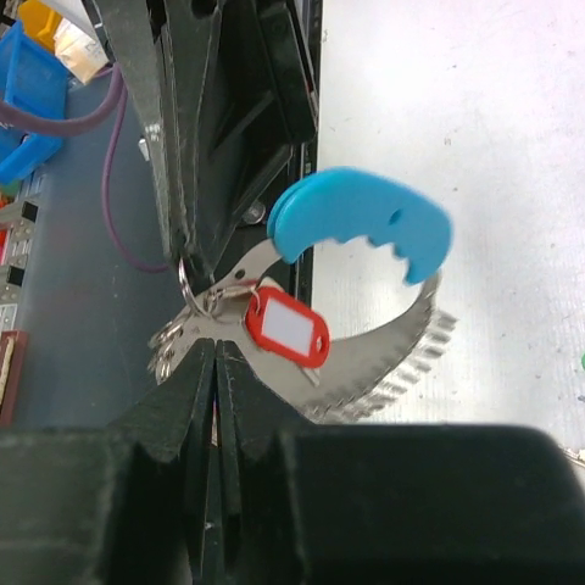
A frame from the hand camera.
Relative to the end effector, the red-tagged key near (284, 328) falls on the right.
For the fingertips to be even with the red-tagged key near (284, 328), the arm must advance 18mm.
